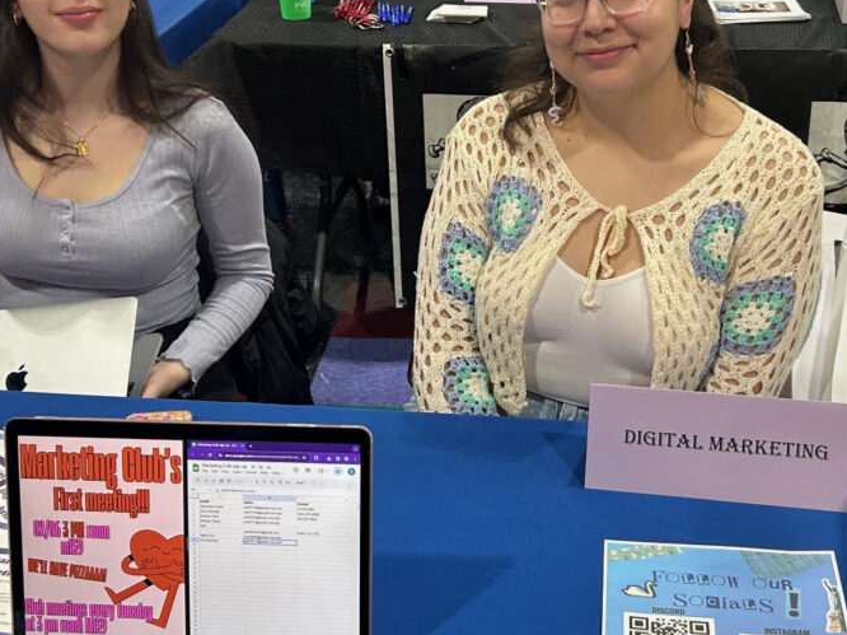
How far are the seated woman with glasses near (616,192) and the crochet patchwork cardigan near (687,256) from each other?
around 0.10 m
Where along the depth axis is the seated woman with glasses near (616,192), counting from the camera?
around 1.92 m
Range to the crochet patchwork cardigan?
around 1.90 m
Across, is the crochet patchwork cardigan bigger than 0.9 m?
no
